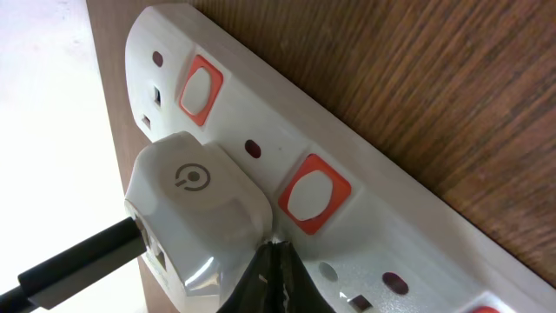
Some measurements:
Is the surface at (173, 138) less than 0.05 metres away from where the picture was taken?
Nope.
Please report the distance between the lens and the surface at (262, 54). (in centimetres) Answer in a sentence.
From the lens, the surface at (262, 54) is about 10.3 centimetres away.
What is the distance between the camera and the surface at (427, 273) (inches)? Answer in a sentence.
The z-distance from the camera to the surface at (427, 273) is 2.7 inches.
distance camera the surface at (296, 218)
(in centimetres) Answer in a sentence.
The distance from the camera to the surface at (296, 218) is 8.7 centimetres.
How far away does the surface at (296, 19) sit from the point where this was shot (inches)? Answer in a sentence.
Relative to the camera, the surface at (296, 19) sits at a depth of 3.5 inches.
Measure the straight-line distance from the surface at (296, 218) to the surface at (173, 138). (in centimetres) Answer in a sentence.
The segment joining the surface at (296, 218) and the surface at (173, 138) has a length of 4.5 centimetres.
